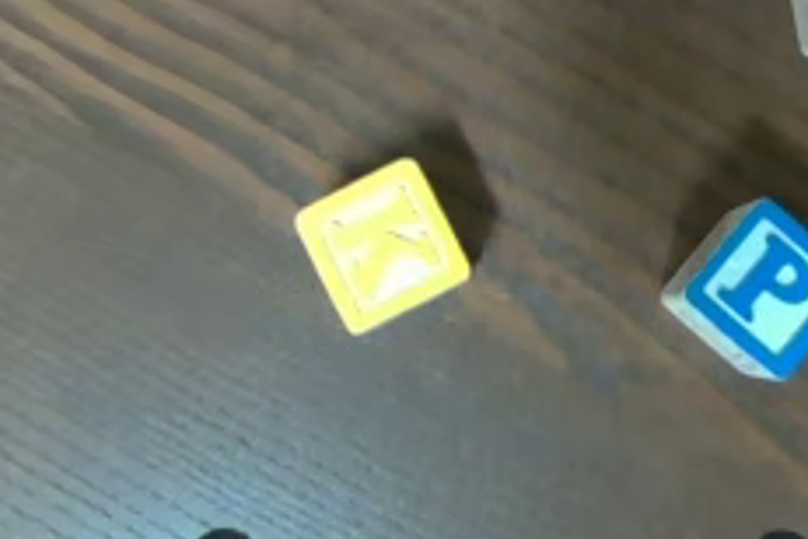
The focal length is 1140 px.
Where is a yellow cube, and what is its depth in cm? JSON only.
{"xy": [379, 236], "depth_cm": 25.1}
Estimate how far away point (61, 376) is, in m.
0.28
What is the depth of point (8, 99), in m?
0.28
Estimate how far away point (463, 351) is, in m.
0.28
